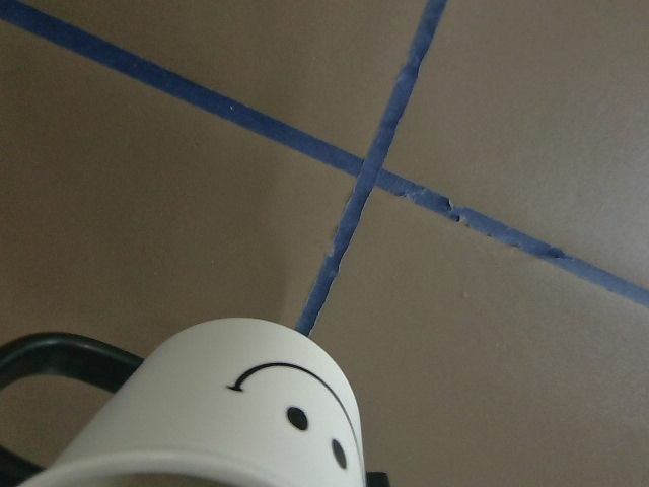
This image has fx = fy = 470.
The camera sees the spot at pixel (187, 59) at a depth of 210 mm.
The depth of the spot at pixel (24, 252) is 207 mm.
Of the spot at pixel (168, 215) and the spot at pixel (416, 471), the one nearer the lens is the spot at pixel (168, 215).
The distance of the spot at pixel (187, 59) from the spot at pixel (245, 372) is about 153 mm.
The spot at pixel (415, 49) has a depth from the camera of 234 mm.
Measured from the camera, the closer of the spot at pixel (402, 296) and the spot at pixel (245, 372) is the spot at pixel (245, 372).
